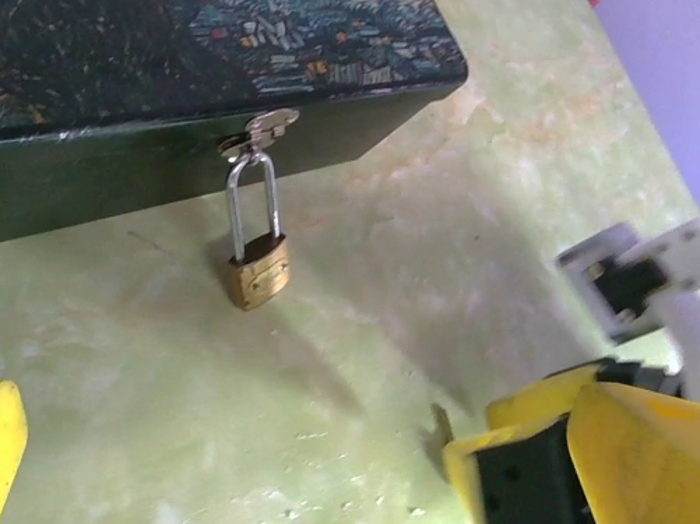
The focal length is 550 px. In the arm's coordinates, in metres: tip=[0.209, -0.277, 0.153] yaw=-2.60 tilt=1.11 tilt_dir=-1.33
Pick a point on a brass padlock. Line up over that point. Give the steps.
Brass padlock: pixel (259, 262)
Where the gripper would land: (101, 443)
Error right in the image: about 0.047 m
Error up in the image: about 0.072 m
Image right, in the arm's axes = (cos(yaw), sin(yaw)) = (cos(-2.60), sin(-2.60)) = (-0.857, -0.516)
Image up, in the arm's axes = (-sin(yaw), cos(yaw)) = (0.516, -0.857)
Move = error right * image right + error up * image up = 0.047 * (-0.857, -0.516) + 0.072 * (0.516, -0.857) = (-0.003, -0.086) m
Goal = tip + move = (0.209, -0.277) + (-0.003, -0.086) = (0.206, -0.363) m
Length of the move = sqrt((-0.003)^2 + (-0.086)^2) = 0.086 m
Lined up to begin with (within 0.02 m)? 0.086 >= 0.02, so no
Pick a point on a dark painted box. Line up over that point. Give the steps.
Dark painted box: pixel (60, 37)
Where the gripper would land: (101, 443)
Error right in the image: about -0.051 m
Error up in the image: about 0.100 m
Image right, in the arm's axes = (cos(yaw), sin(yaw)) = (cos(-2.60), sin(-2.60)) = (-0.857, -0.516)
Image up, in the arm's axes = (-sin(yaw), cos(yaw)) = (0.516, -0.857)
Move = error right * image right + error up * image up = -0.051 * (-0.857, -0.516) + 0.100 * (0.516, -0.857) = (0.095, -0.059) m
Goal = tip + move = (0.209, -0.277) + (0.095, -0.059) = (0.304, -0.336) m
Length of the move = sqrt(0.095^2 + (-0.059)^2) = 0.112 m
Lined up to begin with (within 0.02 m)? 0.112 >= 0.02, so no
